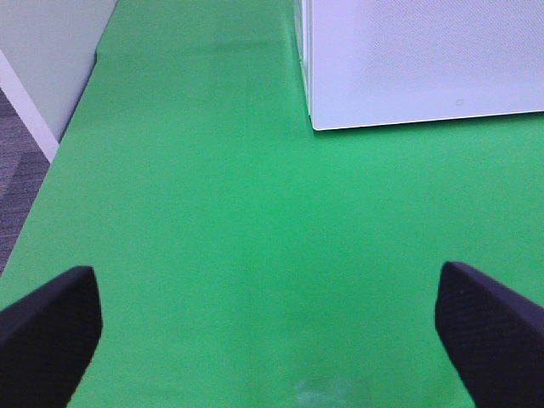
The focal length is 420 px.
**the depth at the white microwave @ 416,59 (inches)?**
18.8 inches

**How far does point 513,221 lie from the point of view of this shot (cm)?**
43.6 centimetres

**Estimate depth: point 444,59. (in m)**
0.479 metres

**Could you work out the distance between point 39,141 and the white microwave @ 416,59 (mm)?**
523 millimetres

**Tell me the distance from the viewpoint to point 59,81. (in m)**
0.637 metres

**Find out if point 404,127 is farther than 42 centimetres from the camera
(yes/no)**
yes

